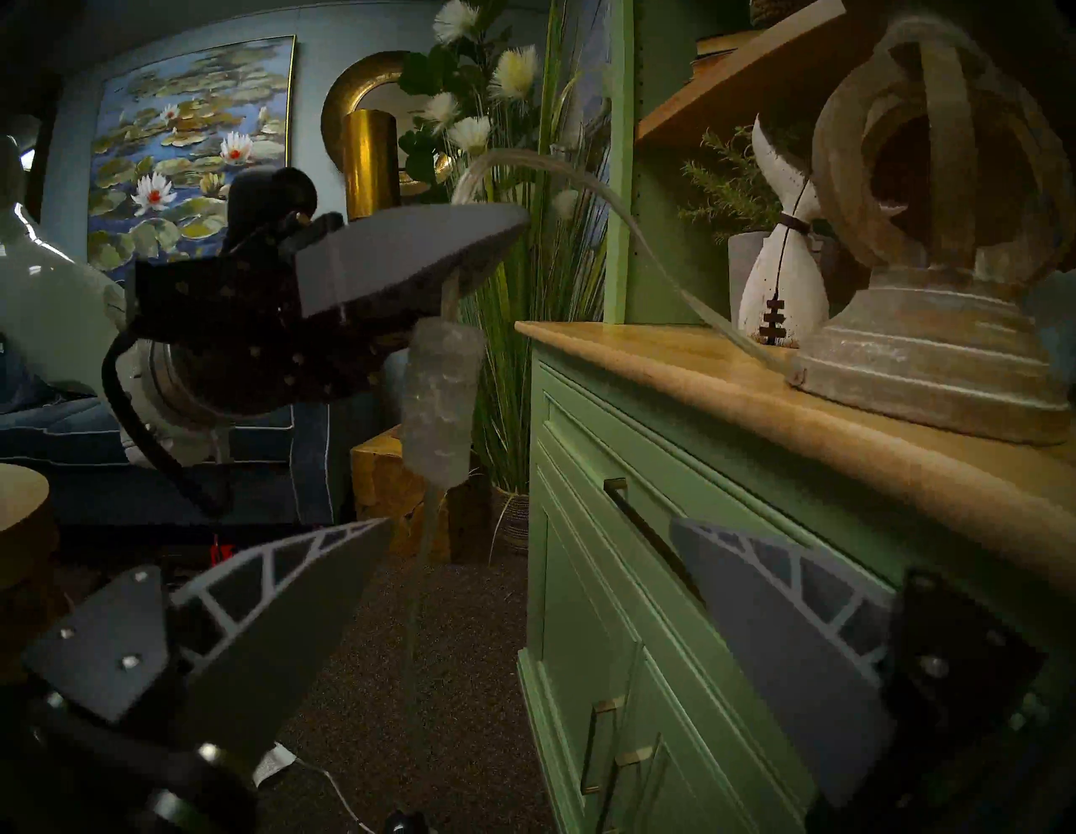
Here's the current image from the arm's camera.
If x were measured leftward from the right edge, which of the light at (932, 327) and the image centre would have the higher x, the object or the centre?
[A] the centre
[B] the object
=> [A] the centre
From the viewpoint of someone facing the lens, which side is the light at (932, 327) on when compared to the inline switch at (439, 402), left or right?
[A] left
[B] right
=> [A] left
